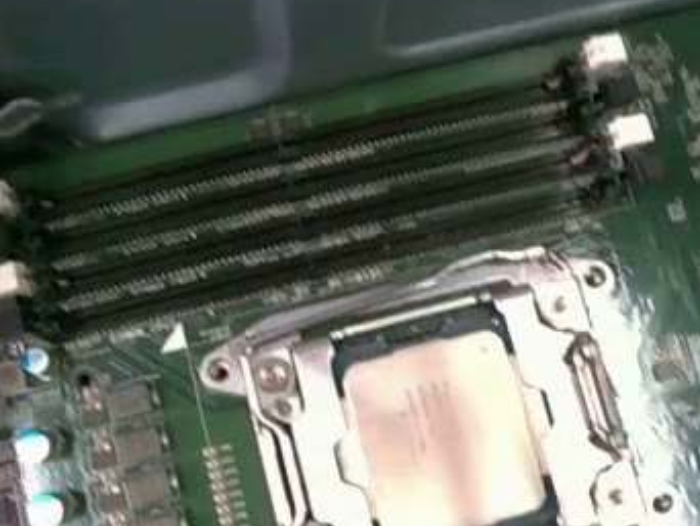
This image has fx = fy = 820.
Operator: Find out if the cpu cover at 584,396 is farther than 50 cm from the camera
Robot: No.
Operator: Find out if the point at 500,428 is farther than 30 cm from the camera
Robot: No.
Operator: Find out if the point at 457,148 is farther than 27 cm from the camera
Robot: No.
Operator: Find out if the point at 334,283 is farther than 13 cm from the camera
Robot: Yes.
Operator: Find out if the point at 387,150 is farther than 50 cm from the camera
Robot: No.
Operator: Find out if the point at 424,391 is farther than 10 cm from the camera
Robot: Yes.
